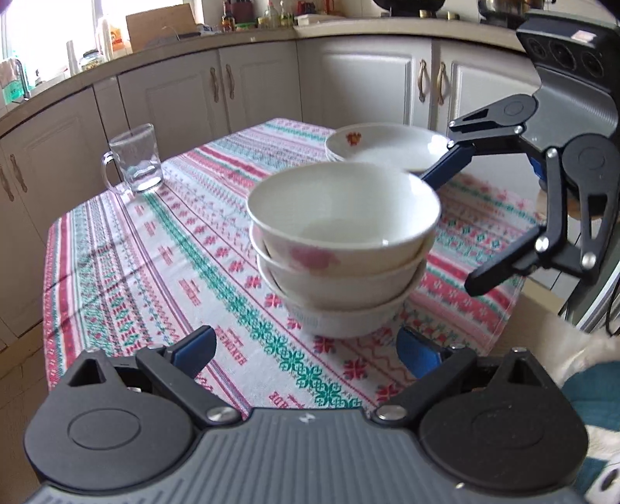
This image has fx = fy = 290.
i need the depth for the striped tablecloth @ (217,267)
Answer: 260 millimeters
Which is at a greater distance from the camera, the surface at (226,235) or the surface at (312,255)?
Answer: the surface at (226,235)
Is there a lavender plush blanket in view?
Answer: no
